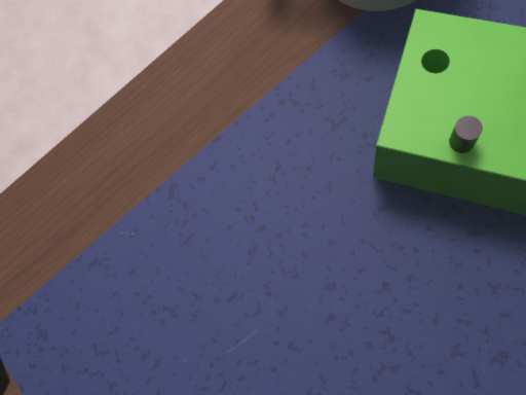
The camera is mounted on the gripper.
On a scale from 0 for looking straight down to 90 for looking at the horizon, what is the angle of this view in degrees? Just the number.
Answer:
19
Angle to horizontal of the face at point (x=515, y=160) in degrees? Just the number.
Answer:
0
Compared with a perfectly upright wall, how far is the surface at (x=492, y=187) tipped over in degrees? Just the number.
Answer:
0
